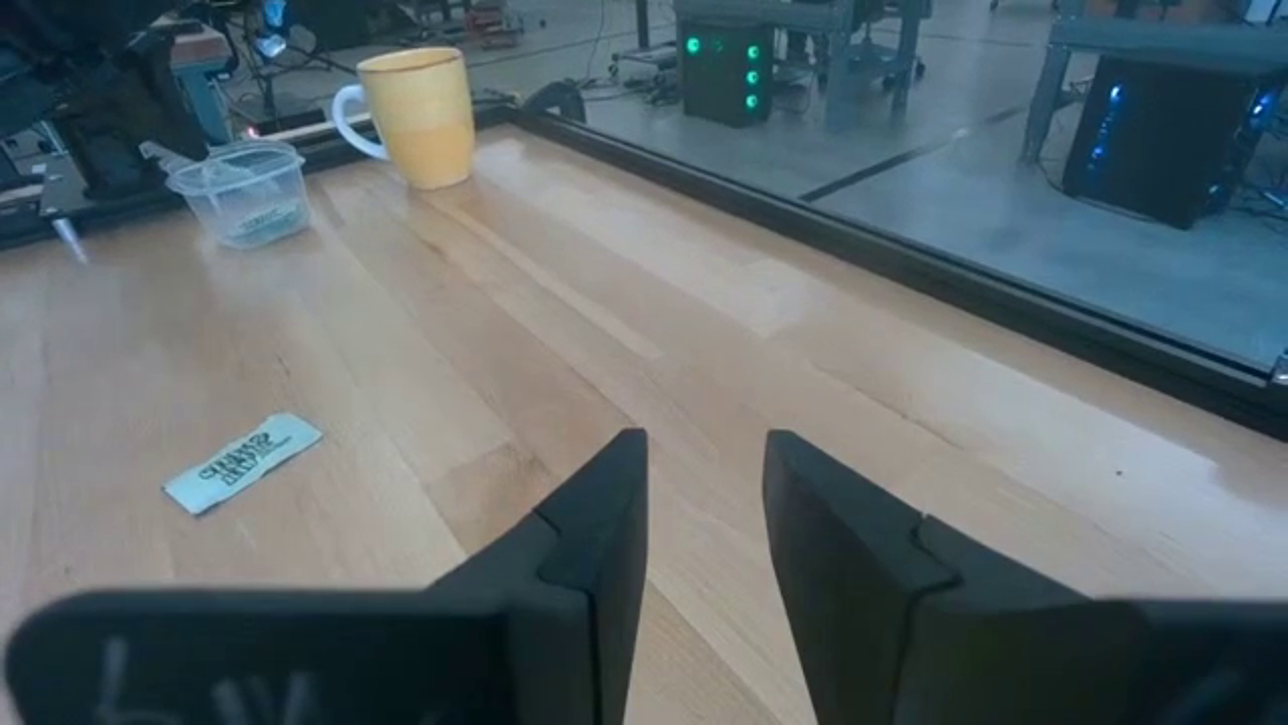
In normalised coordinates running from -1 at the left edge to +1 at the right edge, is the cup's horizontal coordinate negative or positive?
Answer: negative
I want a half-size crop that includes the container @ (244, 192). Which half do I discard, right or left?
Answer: right
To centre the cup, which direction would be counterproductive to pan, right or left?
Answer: right
